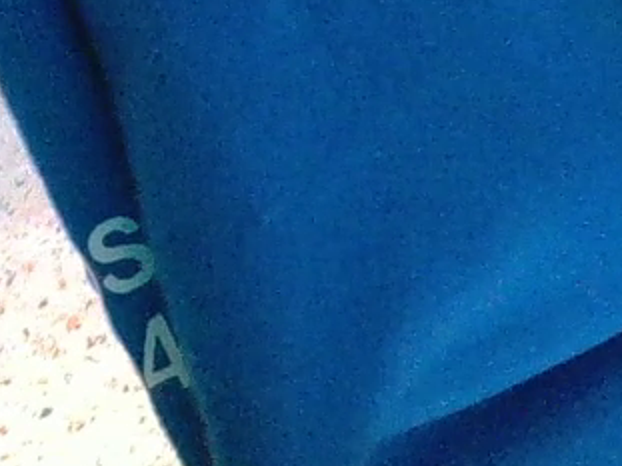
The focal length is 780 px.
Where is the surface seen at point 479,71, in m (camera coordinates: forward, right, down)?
(0.191, 0.041, -0.039)

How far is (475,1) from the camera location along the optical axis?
0.200 meters

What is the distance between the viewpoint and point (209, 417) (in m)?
0.094

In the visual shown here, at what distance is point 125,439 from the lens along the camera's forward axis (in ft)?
0.704

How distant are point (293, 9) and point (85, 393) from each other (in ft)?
0.360

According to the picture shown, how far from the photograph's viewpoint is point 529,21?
0.210m

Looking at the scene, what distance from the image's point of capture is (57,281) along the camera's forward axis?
0.180 m

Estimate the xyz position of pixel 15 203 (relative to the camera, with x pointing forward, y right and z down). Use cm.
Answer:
(16.5, -6.4, -0.7)

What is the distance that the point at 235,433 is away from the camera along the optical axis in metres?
0.092

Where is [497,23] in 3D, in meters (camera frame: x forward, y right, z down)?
(0.202, 0.047, -0.054)

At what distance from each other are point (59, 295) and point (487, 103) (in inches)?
4.40

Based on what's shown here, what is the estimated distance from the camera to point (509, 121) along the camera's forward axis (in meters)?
0.189

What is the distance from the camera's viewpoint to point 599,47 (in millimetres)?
222

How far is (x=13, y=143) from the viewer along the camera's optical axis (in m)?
0.159
